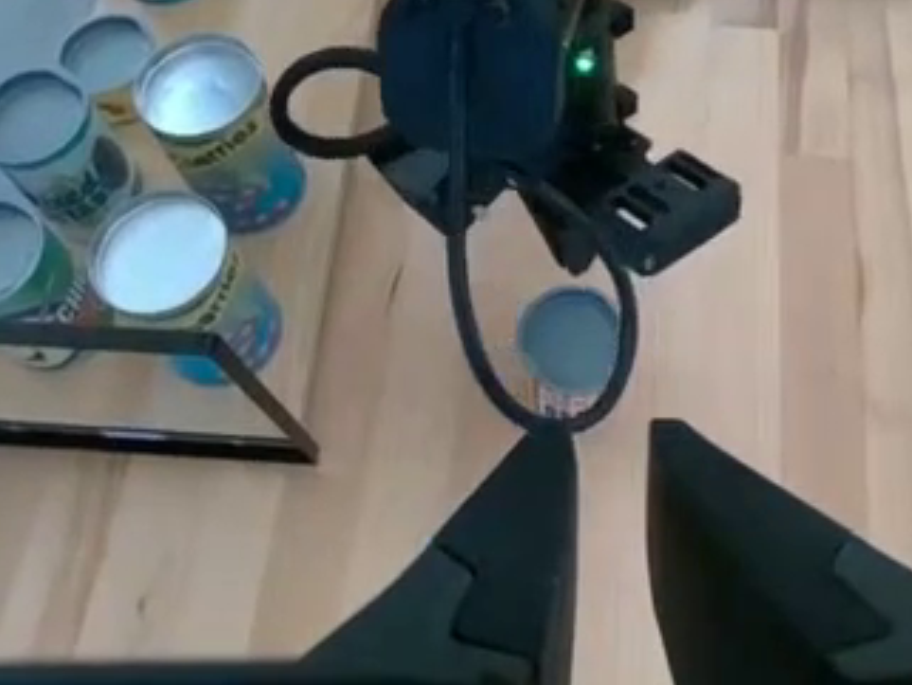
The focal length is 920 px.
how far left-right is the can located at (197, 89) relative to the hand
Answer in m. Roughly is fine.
left: 0.18

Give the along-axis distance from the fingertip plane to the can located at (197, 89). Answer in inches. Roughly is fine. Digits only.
16

